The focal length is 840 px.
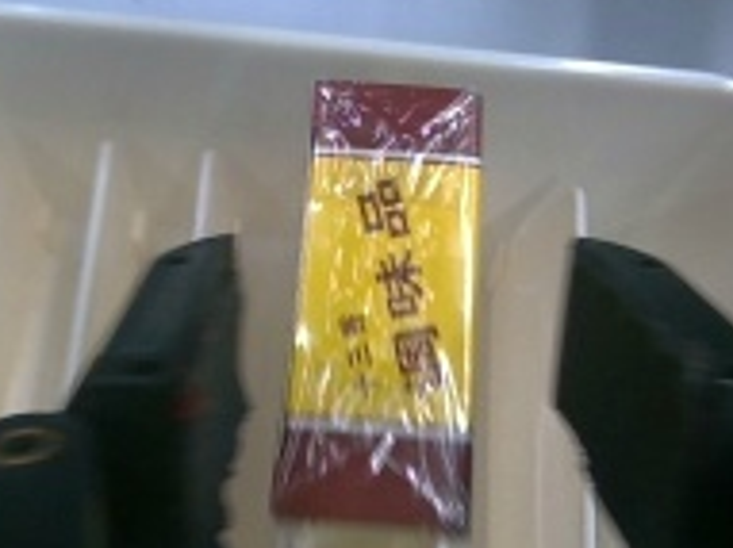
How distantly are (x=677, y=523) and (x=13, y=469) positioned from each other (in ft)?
0.19

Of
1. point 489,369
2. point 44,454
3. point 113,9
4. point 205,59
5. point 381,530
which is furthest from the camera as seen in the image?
point 113,9

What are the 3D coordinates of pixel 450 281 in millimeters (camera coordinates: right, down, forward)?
(10, 1, 104)

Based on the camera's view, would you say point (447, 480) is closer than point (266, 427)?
Yes

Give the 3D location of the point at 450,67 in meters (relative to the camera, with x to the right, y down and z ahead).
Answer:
(0.016, -0.039, 0.159)

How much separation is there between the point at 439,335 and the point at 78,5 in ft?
0.69

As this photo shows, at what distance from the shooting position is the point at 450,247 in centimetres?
10.6

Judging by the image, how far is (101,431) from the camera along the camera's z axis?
0.250 ft

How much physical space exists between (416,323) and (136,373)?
0.04 m

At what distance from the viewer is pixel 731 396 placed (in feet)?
0.24

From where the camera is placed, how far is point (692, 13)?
28.1cm

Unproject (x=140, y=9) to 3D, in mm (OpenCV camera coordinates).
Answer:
(-73, -85, 264)

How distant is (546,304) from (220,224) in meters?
0.08

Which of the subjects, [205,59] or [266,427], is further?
[266,427]

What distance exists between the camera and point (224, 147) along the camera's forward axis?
7.29 inches

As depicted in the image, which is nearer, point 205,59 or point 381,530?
point 381,530

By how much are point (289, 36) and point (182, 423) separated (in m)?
0.10

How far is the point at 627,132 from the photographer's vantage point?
172 mm

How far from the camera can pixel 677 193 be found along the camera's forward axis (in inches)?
7.25

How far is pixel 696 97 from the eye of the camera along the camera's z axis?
163 millimetres

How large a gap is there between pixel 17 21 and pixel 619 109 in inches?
4.59

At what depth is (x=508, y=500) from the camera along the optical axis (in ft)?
0.70

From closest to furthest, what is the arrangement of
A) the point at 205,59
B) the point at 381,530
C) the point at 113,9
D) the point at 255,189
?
the point at 381,530 → the point at 205,59 → the point at 255,189 → the point at 113,9
